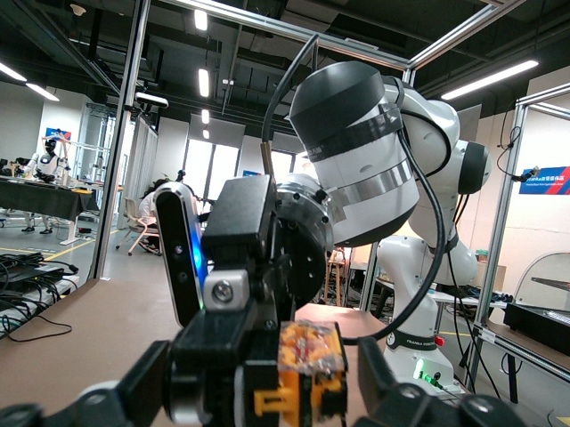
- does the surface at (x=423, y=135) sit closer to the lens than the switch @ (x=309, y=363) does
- nope
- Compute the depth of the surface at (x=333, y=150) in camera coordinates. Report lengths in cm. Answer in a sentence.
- From where the picture was taken, the surface at (x=333, y=150) is about 28.5 centimeters away.
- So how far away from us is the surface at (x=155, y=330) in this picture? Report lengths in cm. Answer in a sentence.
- The distance from the camera to the surface at (x=155, y=330) is 99.4 centimeters.
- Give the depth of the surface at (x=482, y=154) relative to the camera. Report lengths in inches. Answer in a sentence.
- The distance from the camera to the surface at (x=482, y=154) is 19.1 inches.
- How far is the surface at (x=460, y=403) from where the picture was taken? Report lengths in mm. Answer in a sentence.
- The z-distance from the camera to the surface at (x=460, y=403) is 98 millimeters.
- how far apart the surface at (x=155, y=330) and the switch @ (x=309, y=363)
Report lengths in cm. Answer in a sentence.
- In the real scene, the surface at (x=155, y=330) and the switch @ (x=309, y=363) are separated by 99.1 centimeters, point to point.
